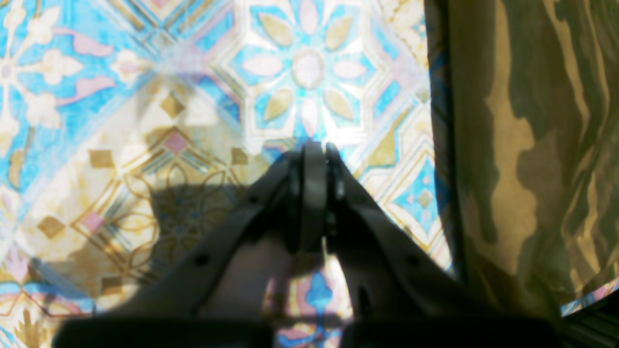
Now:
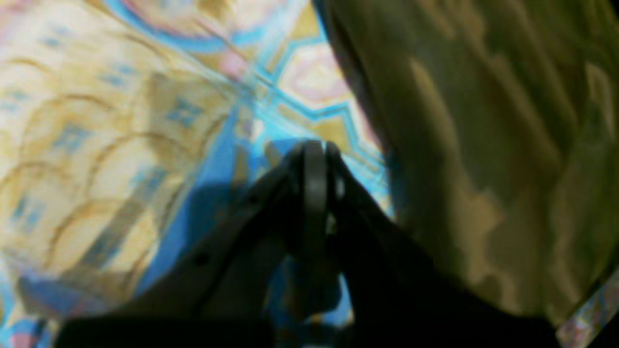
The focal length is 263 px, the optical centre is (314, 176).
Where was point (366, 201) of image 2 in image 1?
on the gripper
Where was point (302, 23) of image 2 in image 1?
out of view
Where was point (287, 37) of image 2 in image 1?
out of view
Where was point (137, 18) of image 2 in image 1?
out of view
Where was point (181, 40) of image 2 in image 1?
out of view
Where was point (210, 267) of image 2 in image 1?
on the gripper
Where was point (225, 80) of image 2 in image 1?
out of view
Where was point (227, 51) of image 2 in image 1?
out of view
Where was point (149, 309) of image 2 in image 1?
on the gripper
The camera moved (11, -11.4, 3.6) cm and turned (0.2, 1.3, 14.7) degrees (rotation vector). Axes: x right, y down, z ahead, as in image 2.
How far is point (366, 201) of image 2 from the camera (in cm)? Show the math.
Same point in image 1: it moves with the camera, so can't triangulate
Depth: about 8.3 cm
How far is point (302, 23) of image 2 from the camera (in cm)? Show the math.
Same point in image 1: out of view, so can't triangulate
Depth: about 12.2 cm
